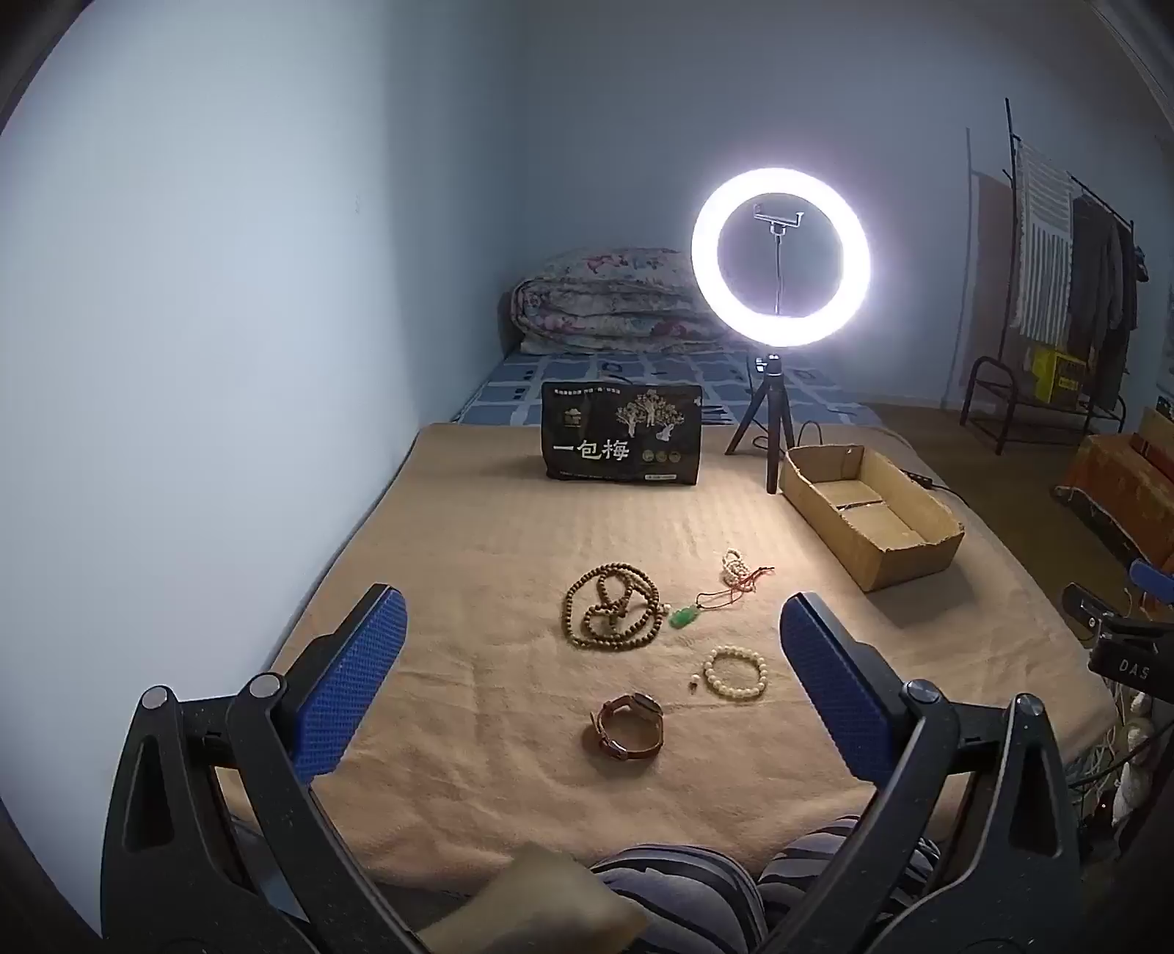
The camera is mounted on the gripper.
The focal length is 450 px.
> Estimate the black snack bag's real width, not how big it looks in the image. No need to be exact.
15 centimetres.
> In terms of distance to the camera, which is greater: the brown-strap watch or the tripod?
The tripod.
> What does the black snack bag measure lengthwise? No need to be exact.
24 centimetres.
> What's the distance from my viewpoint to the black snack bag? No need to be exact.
67 centimetres.
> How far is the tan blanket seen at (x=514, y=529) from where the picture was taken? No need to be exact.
58 centimetres.
